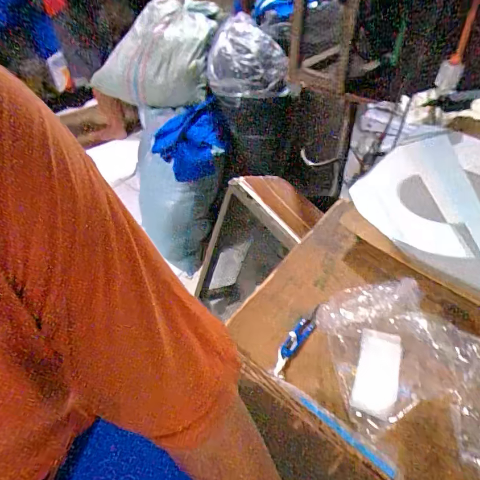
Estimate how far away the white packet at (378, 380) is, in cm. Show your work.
Opposite edges: (385, 332), (370, 416)
True span ≈ 13.8 cm
Span in pixels = √((385 − 370)² + (416 − 332)²) = 85 px
Focal length ≈ 390 px
Depth = focal length × true span ÷ span in pixels = 390 × 13.8 ÷ 85 = 63.3 cm
